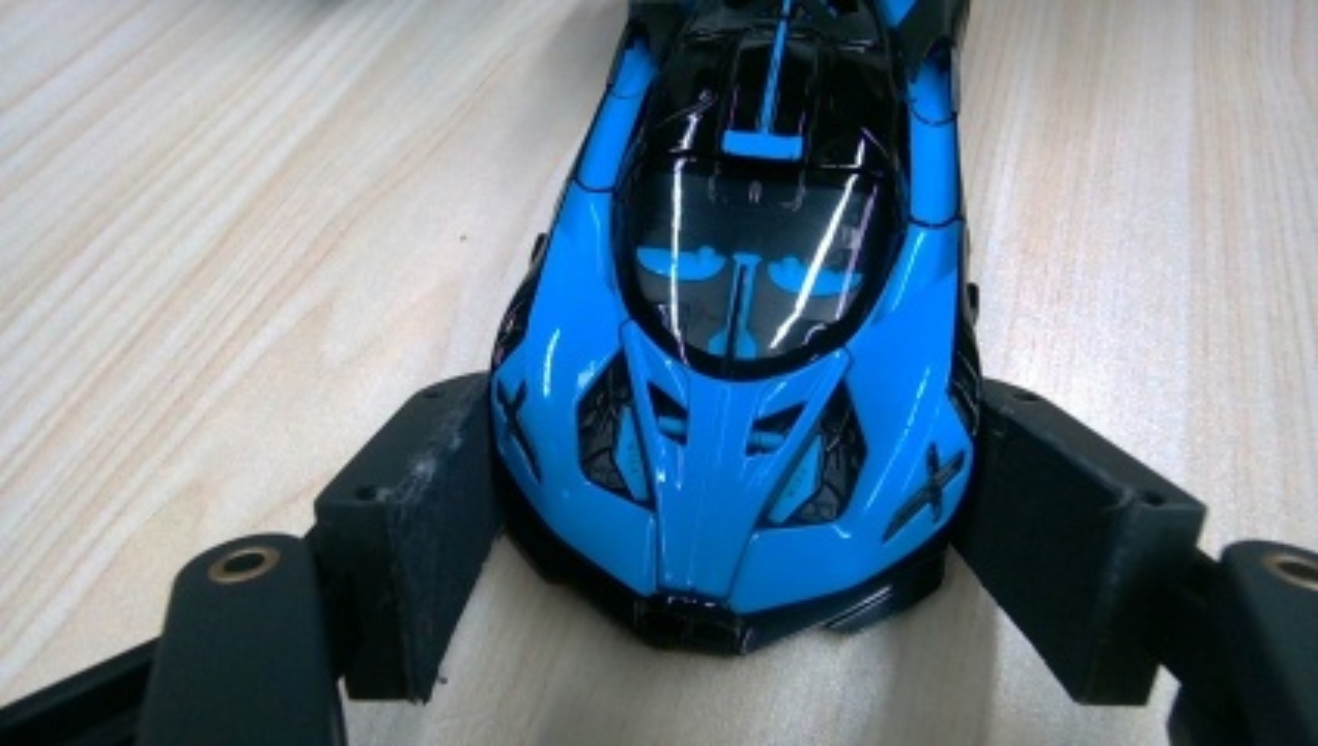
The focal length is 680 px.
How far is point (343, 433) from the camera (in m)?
0.116
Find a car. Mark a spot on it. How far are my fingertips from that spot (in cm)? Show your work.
Where the fingertips would meet: at (720, 411), depth ≈ 11.2 cm
Car: at (735, 365), depth ≈ 8.1 cm
Ahead = object depth - fingertip depth = 8.1 - 11.2 = -3.1 cm
Right of the fingertips ≈ -0.1 cm
Down from the fingertips ≈ -0.7 cm
Total distance = √(ahead² + right² + down²) = √((-3.1)² + (-0.1)² + (-0.7)²) = 3.2 cm
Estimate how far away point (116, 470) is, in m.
0.115
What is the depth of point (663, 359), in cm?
8.2
